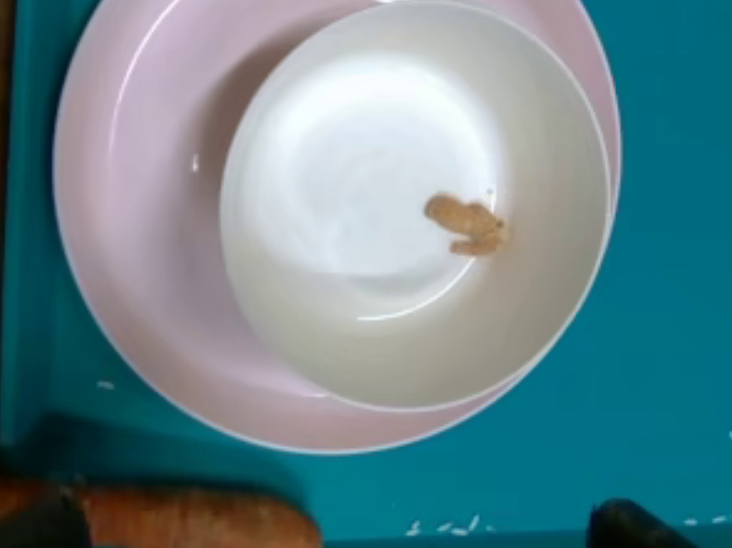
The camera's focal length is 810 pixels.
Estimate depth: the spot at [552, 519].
Around 328 mm.
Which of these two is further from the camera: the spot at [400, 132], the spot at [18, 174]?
The spot at [400, 132].
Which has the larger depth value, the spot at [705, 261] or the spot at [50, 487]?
The spot at [705, 261].
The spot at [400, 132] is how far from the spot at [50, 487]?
Around 159 mm.
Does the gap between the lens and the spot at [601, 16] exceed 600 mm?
No.
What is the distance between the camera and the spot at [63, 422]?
Around 262 mm.
